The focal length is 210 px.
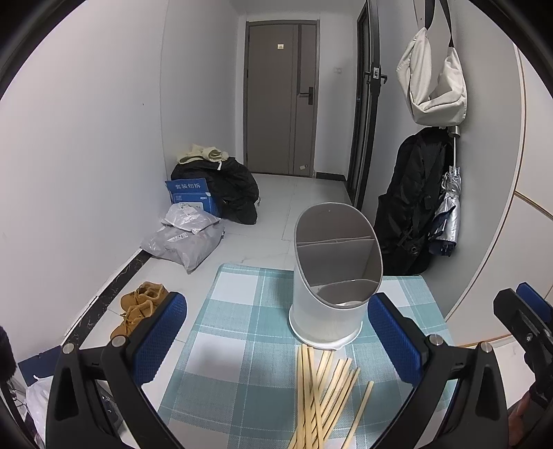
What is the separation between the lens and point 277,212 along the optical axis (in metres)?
1.599

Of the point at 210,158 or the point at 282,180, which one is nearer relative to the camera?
the point at 210,158

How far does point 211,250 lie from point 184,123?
90.4 cm

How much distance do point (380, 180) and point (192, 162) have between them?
3.599 feet

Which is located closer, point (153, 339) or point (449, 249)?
point (153, 339)

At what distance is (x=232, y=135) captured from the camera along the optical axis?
7.060 ft

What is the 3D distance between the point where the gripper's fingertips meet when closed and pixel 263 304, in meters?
0.227

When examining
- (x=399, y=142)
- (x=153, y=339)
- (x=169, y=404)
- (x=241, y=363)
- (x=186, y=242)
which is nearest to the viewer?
(x=153, y=339)

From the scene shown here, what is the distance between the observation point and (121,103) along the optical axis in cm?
64.4

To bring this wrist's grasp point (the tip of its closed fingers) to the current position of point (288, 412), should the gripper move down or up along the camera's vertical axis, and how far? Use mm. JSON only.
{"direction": "down", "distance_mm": 174}

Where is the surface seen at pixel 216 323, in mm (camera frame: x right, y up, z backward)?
(-91, -136, -301)

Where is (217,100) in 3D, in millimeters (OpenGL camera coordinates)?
(-541, 1243, -1622)

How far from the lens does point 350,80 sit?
1.749 metres

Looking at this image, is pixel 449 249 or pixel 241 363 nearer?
pixel 241 363

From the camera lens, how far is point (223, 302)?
1.112 feet

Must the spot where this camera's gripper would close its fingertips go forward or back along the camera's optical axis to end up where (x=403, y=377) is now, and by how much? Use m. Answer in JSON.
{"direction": "back", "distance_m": 0.071}

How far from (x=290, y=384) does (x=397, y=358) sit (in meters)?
0.209

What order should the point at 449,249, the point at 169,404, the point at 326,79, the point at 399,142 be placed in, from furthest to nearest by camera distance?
the point at 326,79 > the point at 399,142 > the point at 449,249 > the point at 169,404

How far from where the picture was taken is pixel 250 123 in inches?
87.64

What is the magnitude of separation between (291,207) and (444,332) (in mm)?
1496

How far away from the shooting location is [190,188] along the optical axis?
117.4 centimetres

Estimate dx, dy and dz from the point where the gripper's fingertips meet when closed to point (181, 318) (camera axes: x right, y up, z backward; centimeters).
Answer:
(-4.8, -0.7, 3.5)

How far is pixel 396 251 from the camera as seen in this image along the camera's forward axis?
1.680ft

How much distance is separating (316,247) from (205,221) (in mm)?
1016

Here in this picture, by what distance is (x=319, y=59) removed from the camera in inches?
66.41

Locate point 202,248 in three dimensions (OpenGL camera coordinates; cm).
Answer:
(-37.5, -6.3, -104.1)

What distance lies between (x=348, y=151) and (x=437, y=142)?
199.8 centimetres
